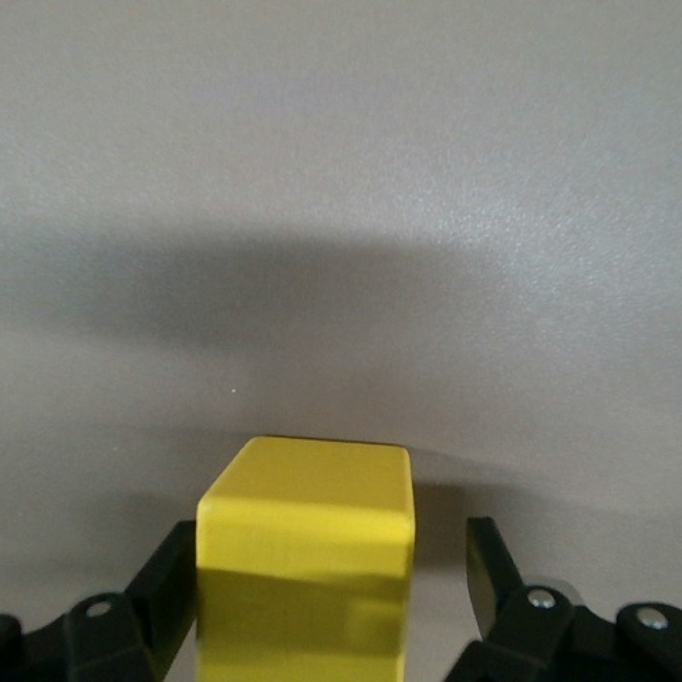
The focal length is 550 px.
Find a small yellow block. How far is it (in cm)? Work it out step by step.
Position in the image: (304, 529)
Edge pixels: (198, 559), (411, 559)
Size in pixels = 411 − 198 = 213 px
Physical size ≈ 4.9 cm
Depth = focal length × physical size / size in pixels = 550 × 4.9 / 213 = 12.7 cm
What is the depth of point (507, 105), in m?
0.15
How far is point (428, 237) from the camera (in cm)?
16.1
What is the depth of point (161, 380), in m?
0.17
